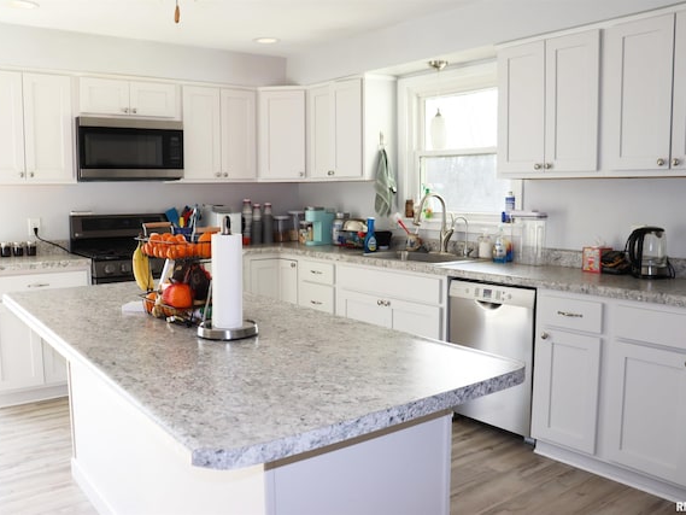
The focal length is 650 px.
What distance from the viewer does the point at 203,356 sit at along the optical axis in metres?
1.79

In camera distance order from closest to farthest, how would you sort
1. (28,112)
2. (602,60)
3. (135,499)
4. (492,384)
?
(492,384), (135,499), (602,60), (28,112)

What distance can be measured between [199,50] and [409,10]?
1.71 meters

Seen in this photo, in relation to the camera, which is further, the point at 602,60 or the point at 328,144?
the point at 328,144

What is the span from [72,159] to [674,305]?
3704 millimetres

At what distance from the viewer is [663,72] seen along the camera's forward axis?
2993 mm

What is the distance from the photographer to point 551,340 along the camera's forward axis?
10.5 ft

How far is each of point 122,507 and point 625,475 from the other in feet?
7.21

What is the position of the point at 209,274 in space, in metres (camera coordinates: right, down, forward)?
(-0.47, 0.06, 2.26)

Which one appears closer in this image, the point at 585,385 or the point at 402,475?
the point at 402,475

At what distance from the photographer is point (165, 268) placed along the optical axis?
231cm

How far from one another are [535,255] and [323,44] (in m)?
2.28

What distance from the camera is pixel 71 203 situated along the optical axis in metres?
4.64

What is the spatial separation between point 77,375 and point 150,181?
7.96 feet

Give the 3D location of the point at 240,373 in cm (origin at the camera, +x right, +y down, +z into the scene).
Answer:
(-26, 29, 163)

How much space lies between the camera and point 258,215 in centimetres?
528

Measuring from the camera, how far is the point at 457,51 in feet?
13.0

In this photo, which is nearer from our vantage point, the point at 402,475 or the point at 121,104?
the point at 402,475

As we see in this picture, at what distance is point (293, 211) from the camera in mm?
5547

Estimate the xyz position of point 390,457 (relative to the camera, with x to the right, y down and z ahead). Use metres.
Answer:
(0.12, 0.52, 1.68)

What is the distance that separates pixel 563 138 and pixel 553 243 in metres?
0.68

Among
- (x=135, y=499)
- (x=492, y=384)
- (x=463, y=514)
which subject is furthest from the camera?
(x=463, y=514)

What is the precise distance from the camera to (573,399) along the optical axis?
3.12 metres
